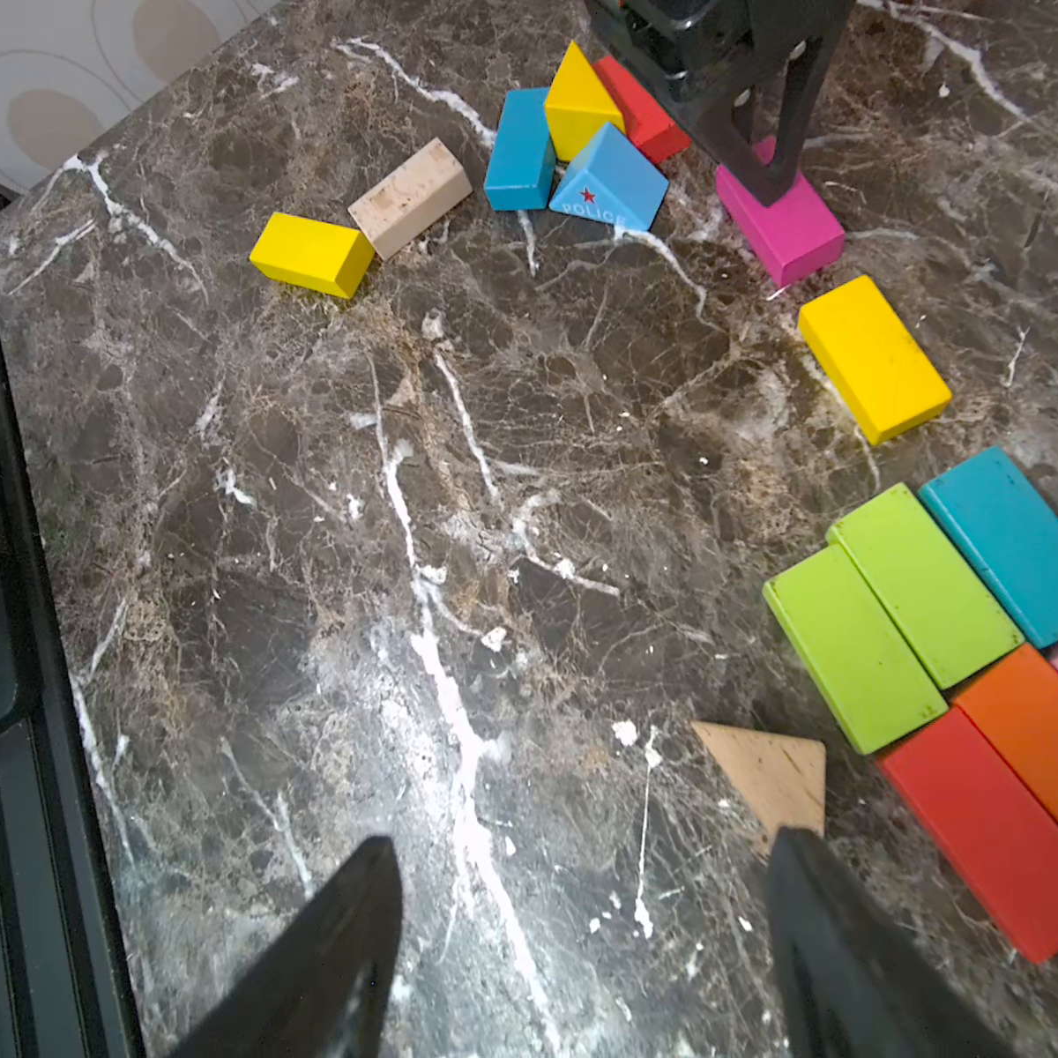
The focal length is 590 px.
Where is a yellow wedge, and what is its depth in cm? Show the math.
Pixel: (575, 100)
Edges: (546, 113), (604, 85)
Apparent size = sqrt((604 - 546)**2 + (113 - 85)**2) = 64 px
True size ~ 2.9 cm
Distance = focal length * true size / apparent size = 590 * 2.9 / 64 = 26.7 cm
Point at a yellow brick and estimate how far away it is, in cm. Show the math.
Pixel: (313, 255)
Edges: (303, 287), (321, 222)
Apparent size = sqrt((321 - 303)**2 + (287 - 222)**2) = 67 px
True size ~ 3.4 cm
Distance = focal length * true size / apparent size = 590 * 3.4 / 67 = 29.9 cm
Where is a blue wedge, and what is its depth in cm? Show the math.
Pixel: (607, 182)
Edges: (572, 162), (659, 206)
Apparent size = sqrt((659 - 572)**2 + (206 - 162)**2) = 97 px
True size ~ 4.5 cm
Distance = focal length * true size / apparent size = 590 * 4.5 / 97 = 27.4 cm
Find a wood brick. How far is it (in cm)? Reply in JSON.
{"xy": [412, 197], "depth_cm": 30.3}
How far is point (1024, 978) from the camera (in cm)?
17.7
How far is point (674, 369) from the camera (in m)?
0.260
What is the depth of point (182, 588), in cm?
28.4
